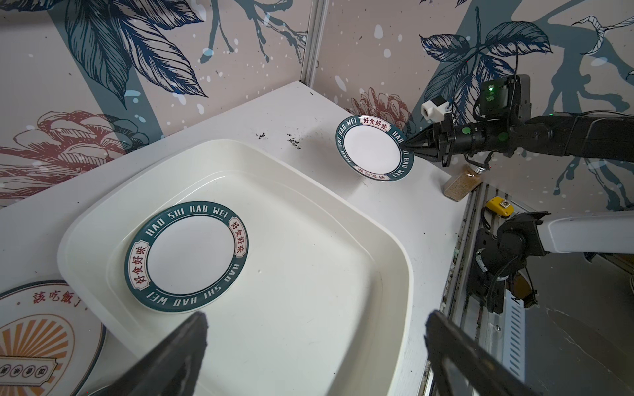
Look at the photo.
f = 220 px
Operator question: is the green-rimmed plate at column 186, row 257 on the right of the gripper? (yes/no) Answer: no
